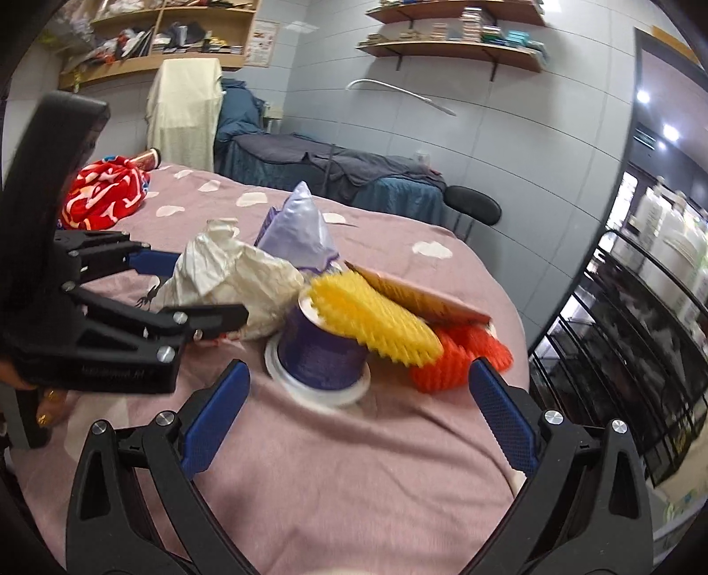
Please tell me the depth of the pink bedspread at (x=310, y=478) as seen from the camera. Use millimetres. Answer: 125
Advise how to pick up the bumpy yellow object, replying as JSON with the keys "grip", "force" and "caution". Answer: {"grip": "close the jaws across its narrow width near the middle", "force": "gentle", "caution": "lift slowly, as it is resting against other items in the pile"}
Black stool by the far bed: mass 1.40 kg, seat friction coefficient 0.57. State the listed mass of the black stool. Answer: The black stool's listed mass is 1.40 kg.
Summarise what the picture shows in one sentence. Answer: Black gripper jaws with blue pads face a small pile of colourful items, including a dark purple tub and a spiky yellow object, on a pink cloth with white patches in a room with pale tiled walls and shelves.
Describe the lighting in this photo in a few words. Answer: Bright, fairly even indoor light
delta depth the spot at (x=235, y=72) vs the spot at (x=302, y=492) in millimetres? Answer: 1875
